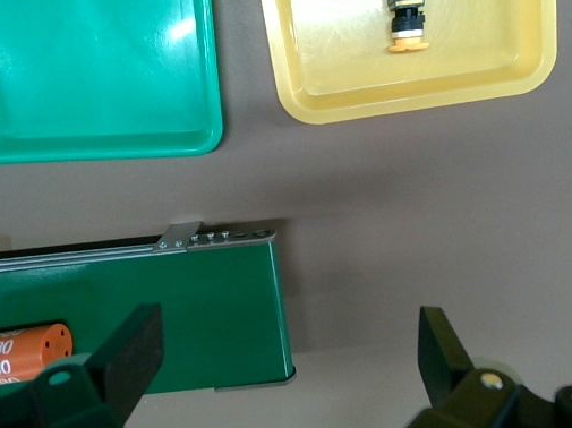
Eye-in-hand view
sideways and up-down fingertip shift to the green tray at pixel column 87, row 62: left by 0.219 metres / up by 0.122 metres
